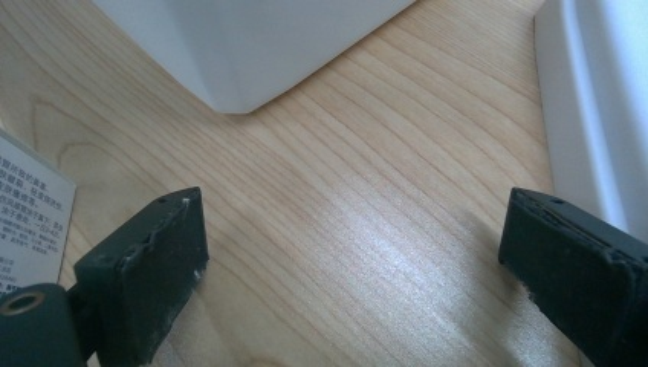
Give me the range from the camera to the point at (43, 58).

14.0 cm

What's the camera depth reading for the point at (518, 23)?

14.8 cm

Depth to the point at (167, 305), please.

6.9 cm

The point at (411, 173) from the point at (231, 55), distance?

6.7 cm

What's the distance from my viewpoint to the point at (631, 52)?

10.1 cm

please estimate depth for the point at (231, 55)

9.2 cm

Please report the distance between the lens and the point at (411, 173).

11.3 cm

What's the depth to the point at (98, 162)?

11.6 cm

